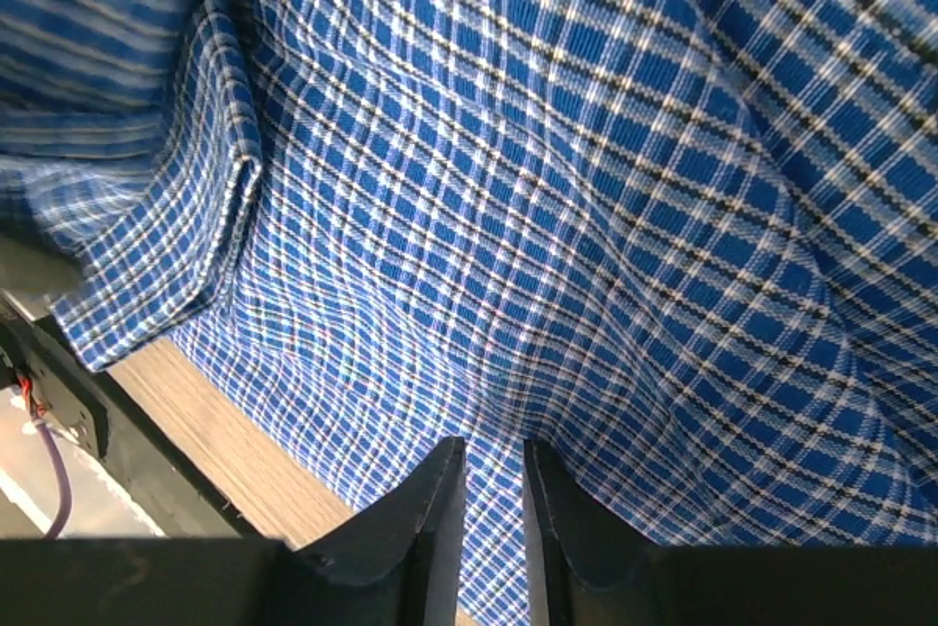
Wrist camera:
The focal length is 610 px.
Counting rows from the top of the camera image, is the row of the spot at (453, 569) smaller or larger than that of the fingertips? Larger
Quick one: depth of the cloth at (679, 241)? Around 91 millimeters
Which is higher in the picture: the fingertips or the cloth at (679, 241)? The cloth at (679, 241)
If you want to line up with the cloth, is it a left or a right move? Right
